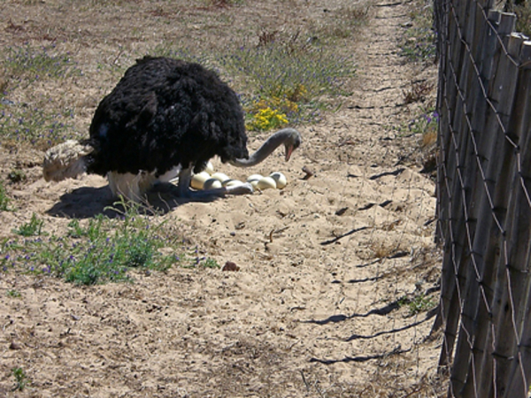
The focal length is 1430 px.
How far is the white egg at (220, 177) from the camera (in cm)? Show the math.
Edge pixels: (212, 173), (228, 181)
Physical size ≈ 19.3 cm
Size in pixels = √((228 − 212)² + (181 − 173)²) = 18 px
Distance = focal length × physical size ÷ size in pixels = 1430 × 19.3 ÷ 18 = 1533.3 cm
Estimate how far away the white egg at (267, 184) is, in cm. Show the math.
Edge pixels: (257, 184), (276, 184)
Physical size ≈ 19.7 cm
Size in pixels = 276 − 257 = 19 px
Distance = focal length × physical size ÷ size in pixels = 1430 × 19.7 ÷ 19 = 1482.7 cm
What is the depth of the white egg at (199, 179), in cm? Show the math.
Edge pixels: (191, 178), (210, 178)
Physical size ≈ 20.6 cm
Size in pixels = 210 − 191 = 19 px
Distance = focal length × physical size ÷ size in pixels = 1430 × 20.6 ÷ 19 = 1550.4 cm
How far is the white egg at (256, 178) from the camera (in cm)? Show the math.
Edge pixels: (246, 179), (263, 176)
Physical size ≈ 18.0 cm
Size in pixels = √((263 − 246)² + (179 − 176)²) = 17 px
Distance = focal length × physical size ÷ size in pixels = 1430 × 18.0 ÷ 17 = 1514.1 cm
